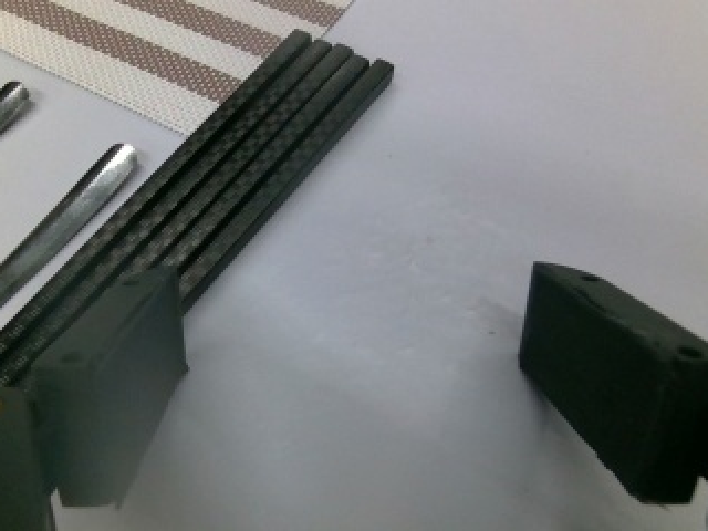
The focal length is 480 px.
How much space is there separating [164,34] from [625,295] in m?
0.148

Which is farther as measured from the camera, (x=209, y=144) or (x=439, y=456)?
(x=209, y=144)

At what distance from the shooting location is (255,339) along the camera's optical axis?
104 millimetres

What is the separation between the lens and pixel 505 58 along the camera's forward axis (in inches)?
6.01

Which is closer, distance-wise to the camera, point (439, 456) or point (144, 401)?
point (144, 401)

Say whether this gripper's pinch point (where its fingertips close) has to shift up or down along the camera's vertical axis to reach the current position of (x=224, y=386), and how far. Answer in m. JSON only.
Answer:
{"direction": "down", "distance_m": 0.019}

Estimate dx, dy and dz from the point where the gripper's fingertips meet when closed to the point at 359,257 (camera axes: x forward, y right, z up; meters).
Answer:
(0.003, 0.003, 0.008)

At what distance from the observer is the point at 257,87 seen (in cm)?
13.3

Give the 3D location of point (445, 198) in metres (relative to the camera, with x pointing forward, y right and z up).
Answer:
(0.126, 0.023, 0.017)

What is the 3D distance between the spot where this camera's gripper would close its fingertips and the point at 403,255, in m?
0.016

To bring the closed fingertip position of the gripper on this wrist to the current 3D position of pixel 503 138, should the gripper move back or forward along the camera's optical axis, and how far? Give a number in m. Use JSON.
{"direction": "forward", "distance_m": 0.024}

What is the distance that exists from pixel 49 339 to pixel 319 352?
0.058m

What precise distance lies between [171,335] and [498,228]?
8.2 centimetres

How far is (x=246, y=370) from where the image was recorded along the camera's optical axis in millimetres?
101

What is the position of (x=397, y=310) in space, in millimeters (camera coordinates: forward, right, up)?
(110, 10, -10)

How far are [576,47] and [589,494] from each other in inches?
5.14

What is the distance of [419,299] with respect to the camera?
0.367ft

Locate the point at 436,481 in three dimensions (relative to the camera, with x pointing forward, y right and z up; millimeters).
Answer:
(94, 16, -42)

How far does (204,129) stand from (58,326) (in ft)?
0.201

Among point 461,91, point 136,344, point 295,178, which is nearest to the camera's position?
point 136,344

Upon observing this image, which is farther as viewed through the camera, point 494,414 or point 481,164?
point 481,164

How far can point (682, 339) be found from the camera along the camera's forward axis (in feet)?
0.219

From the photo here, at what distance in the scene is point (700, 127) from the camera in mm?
143

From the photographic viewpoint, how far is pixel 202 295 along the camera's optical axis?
10.8cm

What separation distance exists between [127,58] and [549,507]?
162 mm

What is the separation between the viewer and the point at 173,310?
0.082m

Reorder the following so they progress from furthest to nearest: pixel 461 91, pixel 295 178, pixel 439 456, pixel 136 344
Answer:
pixel 461 91
pixel 295 178
pixel 439 456
pixel 136 344
